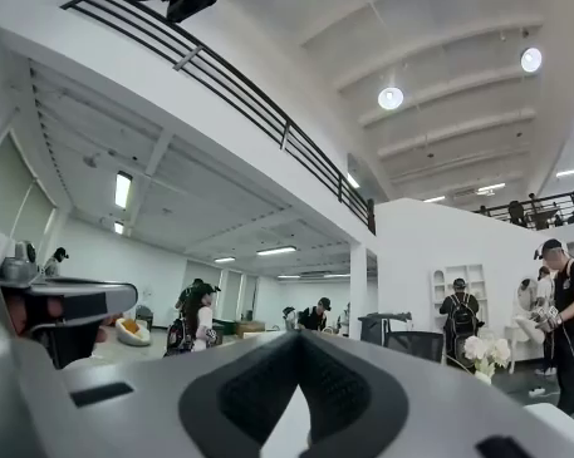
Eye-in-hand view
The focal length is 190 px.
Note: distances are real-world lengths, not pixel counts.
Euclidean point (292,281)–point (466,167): 867cm
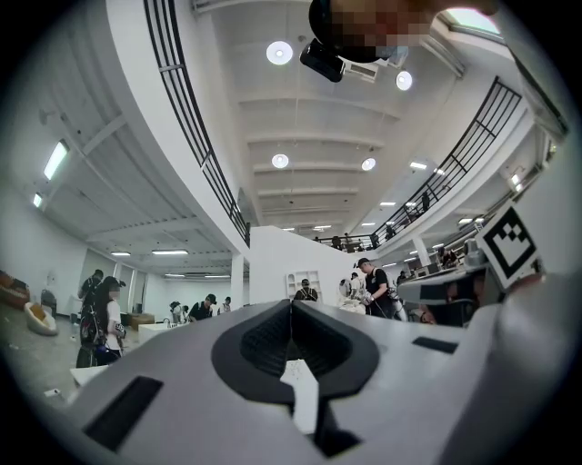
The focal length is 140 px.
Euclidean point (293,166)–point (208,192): 474cm
